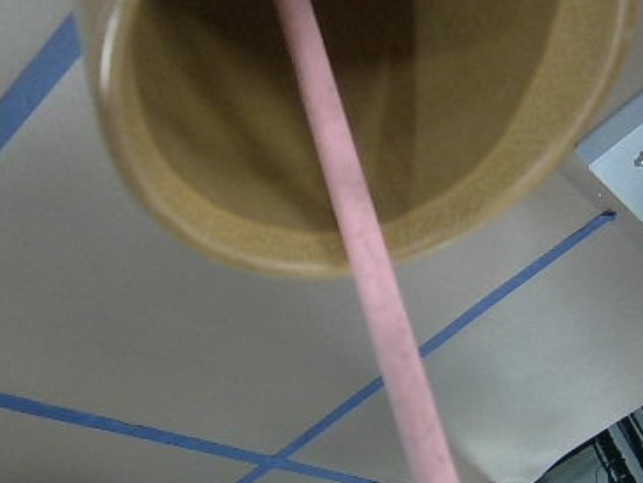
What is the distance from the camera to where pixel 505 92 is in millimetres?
151

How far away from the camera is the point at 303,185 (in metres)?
0.16

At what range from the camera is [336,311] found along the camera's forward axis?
384 mm

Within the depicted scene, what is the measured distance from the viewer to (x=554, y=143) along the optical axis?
144mm

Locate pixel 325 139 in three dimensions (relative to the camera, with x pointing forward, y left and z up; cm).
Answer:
(14.5, -0.1, 1.8)

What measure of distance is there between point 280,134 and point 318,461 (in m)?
0.36

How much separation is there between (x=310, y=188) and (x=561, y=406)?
0.43m

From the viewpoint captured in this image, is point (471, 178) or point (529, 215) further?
point (529, 215)

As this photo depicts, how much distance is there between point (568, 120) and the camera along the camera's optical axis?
0.14 meters

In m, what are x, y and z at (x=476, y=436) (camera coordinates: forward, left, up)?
(0.532, -0.103, -0.130)

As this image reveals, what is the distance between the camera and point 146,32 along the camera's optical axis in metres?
0.14

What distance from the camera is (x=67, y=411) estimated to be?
38.0 centimetres

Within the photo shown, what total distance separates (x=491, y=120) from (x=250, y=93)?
0.05m

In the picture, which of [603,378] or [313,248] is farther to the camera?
[603,378]

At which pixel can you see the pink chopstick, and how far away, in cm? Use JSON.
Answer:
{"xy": [376, 288], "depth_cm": 13.6}

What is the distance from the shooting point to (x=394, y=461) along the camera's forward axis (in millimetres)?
522

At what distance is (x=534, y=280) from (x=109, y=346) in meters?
0.21

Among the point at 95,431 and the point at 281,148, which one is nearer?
the point at 281,148
